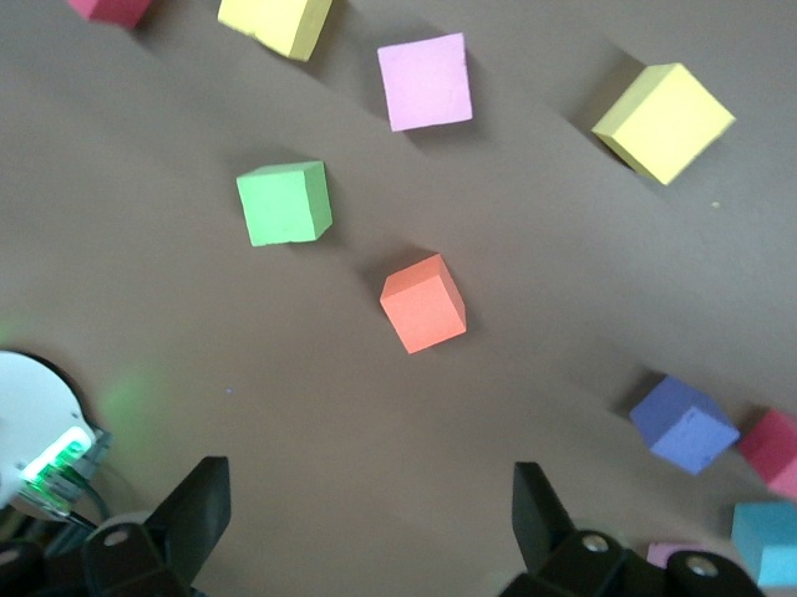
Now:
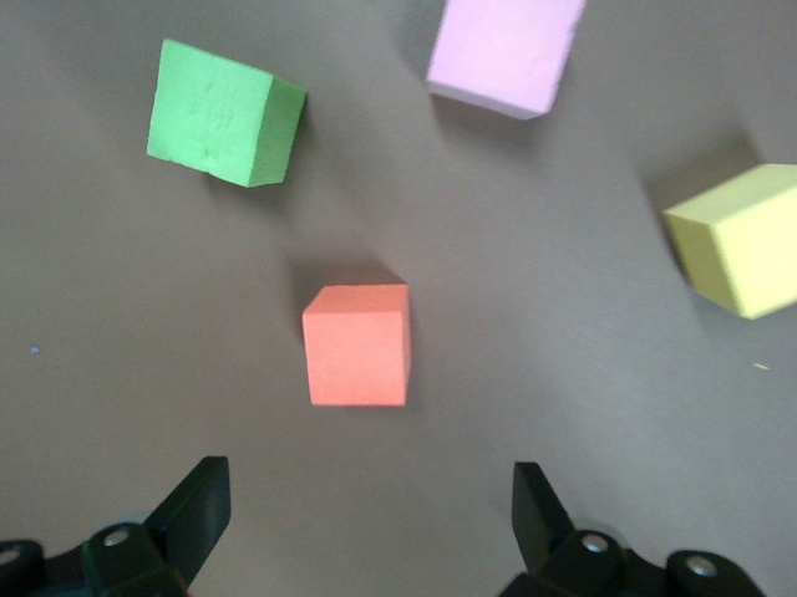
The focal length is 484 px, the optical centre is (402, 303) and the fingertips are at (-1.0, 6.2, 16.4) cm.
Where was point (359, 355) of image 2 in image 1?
[424, 310]
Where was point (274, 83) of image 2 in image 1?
[305, 172]
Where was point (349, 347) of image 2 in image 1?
[416, 308]
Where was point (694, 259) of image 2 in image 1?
[623, 155]
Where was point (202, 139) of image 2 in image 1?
[279, 224]
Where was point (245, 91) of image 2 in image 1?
[291, 185]
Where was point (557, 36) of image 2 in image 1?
[458, 70]
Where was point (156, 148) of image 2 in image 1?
[256, 240]
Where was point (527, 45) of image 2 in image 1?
[442, 84]
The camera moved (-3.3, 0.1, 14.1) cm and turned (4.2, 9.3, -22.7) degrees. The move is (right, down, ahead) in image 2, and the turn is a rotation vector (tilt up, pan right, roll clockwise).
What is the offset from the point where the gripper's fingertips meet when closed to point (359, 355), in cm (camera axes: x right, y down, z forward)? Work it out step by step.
Same point in image 1: (424, 310)
Lens distortion: small
With the camera's turn undone = (424, 310) rotated by (-4.2, -9.3, 22.7) degrees = (336, 337)
Disparity in x = 336 - 359 = -23 px
Pixels from centre = 336 - 402 = -66 px
Depth = (focal length * move right - pixels from centre * move ahead) / disparity = (484 * (-3.3) - (-66) * 14.1) / (-23) = (-1597.2 - (-930.6)) / (-23) = -666.6 / (-23) = 29.0 cm
Right of the camera = (x - centre x) * depth / focal length = (359 - 402) * 29.0 / 484 = -2.6 cm
Down from the camera = (y - centre y) * depth / focal length = (355 - 303) * 29.0 / 484 = 3.1 cm
From the fingertips = (right, down, depth) - fingertips = (-2.6, 3.1, 29.0) - (-1.0, 6.2, 16.4) = (-1.6, -3.1, 12.6) cm
Would closing now pinch that exact spot? no
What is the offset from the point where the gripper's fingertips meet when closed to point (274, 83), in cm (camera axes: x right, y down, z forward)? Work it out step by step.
Same point in image 1: (305, 172)
Lens distortion: small
With the camera's turn undone = (305, 172) rotated by (-4.2, -9.3, 22.7) degrees = (278, 161)
Disparity in y = 161 - 83 = 78 px
Pixels from centre = 161 - 303 = -142 px
Depth = (focal length * move down - pixels from centre * move ahead) / disparity = (484 * 0.1 - (-142) * 14.1) / 78 = (48.4 - (-2002.2)) / 78 = 2050.6 / 78 = 26.3 cm
Right of the camera ~ -7.0 cm
Down from the camera ~ -12.1 cm
From the fingertips = (right, down, depth) - fingertips = (-7.0, -12.1, 26.3) - (-1.0, 6.2, 16.4) = (-6.0, -18.3, 9.9) cm
Would closing now pinch that exact spot? no
